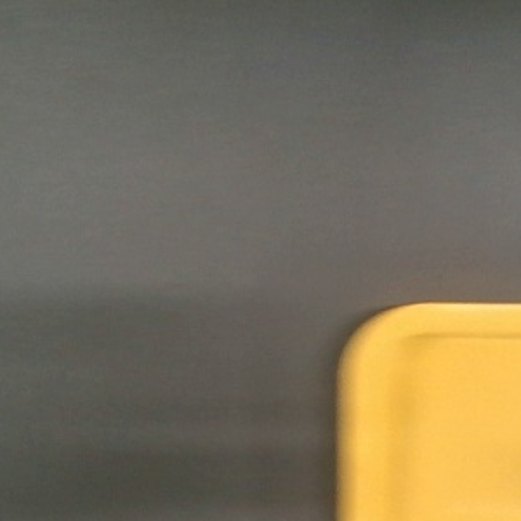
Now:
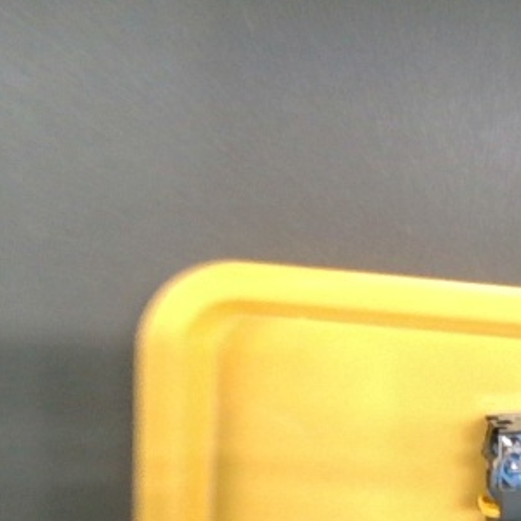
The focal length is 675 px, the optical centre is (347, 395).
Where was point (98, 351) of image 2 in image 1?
[300, 372]
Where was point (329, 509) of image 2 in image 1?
[488, 484]
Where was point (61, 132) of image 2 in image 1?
[268, 203]
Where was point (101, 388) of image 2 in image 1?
[303, 401]
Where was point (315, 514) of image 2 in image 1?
[477, 489]
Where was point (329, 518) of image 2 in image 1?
[488, 491]
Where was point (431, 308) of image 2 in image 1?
out of view
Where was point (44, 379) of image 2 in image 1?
[257, 397]
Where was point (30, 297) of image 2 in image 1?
[245, 334]
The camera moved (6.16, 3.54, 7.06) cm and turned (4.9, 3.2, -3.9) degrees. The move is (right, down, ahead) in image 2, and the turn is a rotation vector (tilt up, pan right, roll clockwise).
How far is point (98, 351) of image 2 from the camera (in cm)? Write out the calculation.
In image 1: (300, 372)
Lens distortion: small
Without the rotation = (300, 372) rotated by (-4.9, -3.2, 3.9) degrees = (262, 425)
Shift in x = 262 − 98 = 164 px
Pixels from centre = 262 − 347 = -85 px
Depth = (focal length × move right − pixels from centre × move ahead) / shift = (675 × 6.16 − (-85) × 7.06) / 164 = (4158 − (-600.1)) / 164 = 4758.1 / 164 = 29.0 cm
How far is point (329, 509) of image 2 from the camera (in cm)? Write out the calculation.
In image 1: (488, 484)
Lens distortion: small
Without the rotation = (488, 484) rotated by (-4.9, -3.2, 3.9) degrees = (443, 551)
Shift in x = 443 − 329 = 114 px
Pixels from centre = 443 − 347 = 96 px
Depth = (focal length × move right − pixels from centre × move ahead) / shift = (675 × 6.16 − 96 × 7.06) / 114 = (4158 − 677.76) / 114 = 3480.24 / 114 = 30.5 cm
